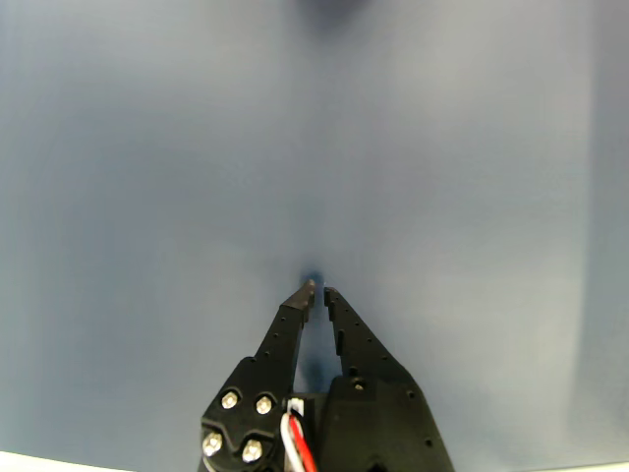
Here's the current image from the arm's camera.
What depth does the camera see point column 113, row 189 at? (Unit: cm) 15 cm.
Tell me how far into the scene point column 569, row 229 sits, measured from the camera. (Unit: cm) 15 cm.
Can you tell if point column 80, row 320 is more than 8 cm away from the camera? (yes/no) Yes.
